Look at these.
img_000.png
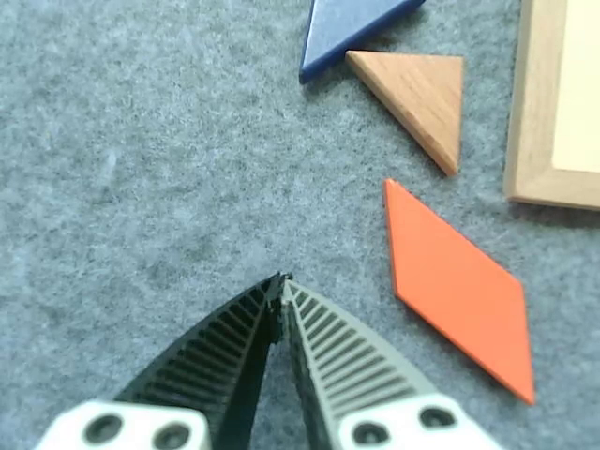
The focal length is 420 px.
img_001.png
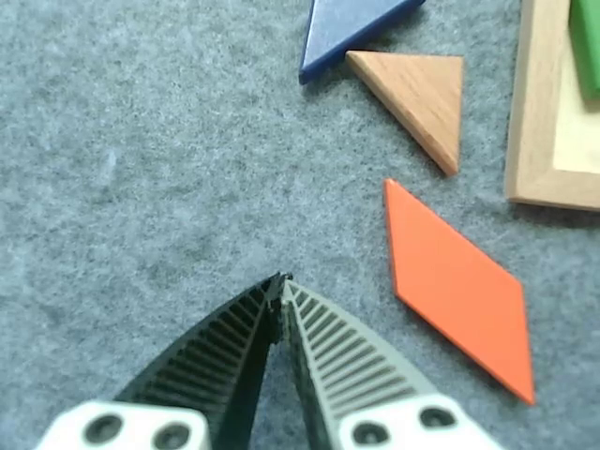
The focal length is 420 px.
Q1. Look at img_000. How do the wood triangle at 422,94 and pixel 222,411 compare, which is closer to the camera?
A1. pixel 222,411

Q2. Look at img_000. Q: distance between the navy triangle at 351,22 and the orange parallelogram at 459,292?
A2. 8 cm

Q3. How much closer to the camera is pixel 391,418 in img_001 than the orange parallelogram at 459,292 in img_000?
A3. 5 cm

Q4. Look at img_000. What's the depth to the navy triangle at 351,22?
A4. 13 cm

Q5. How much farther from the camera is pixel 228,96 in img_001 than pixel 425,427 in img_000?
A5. 6 cm

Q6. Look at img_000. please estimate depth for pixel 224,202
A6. 13 cm

